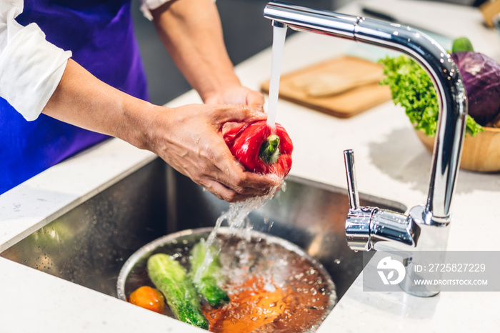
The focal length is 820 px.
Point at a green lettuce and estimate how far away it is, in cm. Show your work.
Position in the image: (416, 94)
Opposite edges: (381, 58), (472, 136)
Span in pixels = √((472 − 381)² + (136 − 58)²) = 120 px
Physical span ≈ 18.1 cm
Distance from the camera = focal length × physical span ÷ span in pixels = 820 × 18.1 ÷ 120 = 123.7 cm
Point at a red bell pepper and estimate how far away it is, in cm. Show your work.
Position in the image: (261, 147)
Opposite edges: (225, 133), (291, 160)
Span in pixels = √((291 − 225)² + (160 − 133)²) = 71 px
Physical span ≈ 9.1 cm
Distance from the camera = focal length × physical span ÷ span in pixels = 820 × 9.1 ÷ 71 = 105.1 cm
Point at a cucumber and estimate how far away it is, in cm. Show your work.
Position in the image: (176, 289)
Opposite edges: (153, 254), (205, 329)
Span in pixels = √((205 − 153)² + (329 − 254)²) = 91 px
Physical span ≈ 12.6 cm
Distance from the camera = focal length × physical span ÷ span in pixels = 820 × 12.6 ÷ 91 = 113.5 cm
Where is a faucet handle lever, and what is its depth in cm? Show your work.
Position in the image: (351, 179)
Opposite edges: (348, 149), (355, 209)
Span in pixels = √((355 − 348)² + (209 − 149)²) = 60 px
Physical span ≈ 7.1 cm
Distance from the camera = focal length × physical span ÷ span in pixels = 820 × 7.1 ÷ 60 = 97.0 cm
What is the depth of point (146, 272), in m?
1.19
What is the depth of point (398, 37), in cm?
88.3
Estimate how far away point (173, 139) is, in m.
1.05
